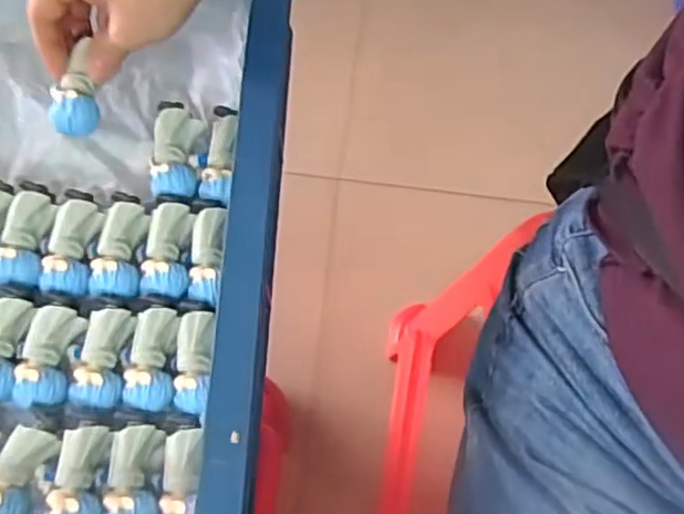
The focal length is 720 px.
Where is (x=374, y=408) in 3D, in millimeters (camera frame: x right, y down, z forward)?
(47, 215, 1031)

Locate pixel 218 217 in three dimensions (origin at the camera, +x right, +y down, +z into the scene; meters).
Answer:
(-0.072, -0.023, 0.424)

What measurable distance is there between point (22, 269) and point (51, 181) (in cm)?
7.2

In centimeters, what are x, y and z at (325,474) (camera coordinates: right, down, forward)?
(-2.1, 27.9, 92.6)

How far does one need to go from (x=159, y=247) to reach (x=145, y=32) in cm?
12.0

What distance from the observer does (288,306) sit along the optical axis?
1.412 metres

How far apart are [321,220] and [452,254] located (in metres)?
0.244

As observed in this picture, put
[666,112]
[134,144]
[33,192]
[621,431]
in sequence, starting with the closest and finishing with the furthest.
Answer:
1. [666,112]
2. [621,431]
3. [33,192]
4. [134,144]

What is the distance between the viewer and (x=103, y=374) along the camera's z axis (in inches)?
15.50

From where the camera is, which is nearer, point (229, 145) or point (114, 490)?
point (114, 490)

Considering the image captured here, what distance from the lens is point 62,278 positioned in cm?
40.9

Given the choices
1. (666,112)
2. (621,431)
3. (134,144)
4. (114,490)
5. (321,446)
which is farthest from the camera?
(321,446)

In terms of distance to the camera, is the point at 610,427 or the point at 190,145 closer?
the point at 610,427

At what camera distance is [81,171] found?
0.457 metres

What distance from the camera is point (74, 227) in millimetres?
417

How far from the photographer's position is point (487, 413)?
382 mm

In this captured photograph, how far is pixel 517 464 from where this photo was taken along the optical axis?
14.02 inches

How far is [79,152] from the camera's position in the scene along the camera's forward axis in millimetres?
456

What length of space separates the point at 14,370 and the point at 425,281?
106.3cm

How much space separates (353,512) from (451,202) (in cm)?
47.0

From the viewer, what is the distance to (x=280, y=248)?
52.42 inches

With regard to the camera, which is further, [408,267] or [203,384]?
[408,267]

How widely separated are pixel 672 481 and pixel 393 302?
1104mm
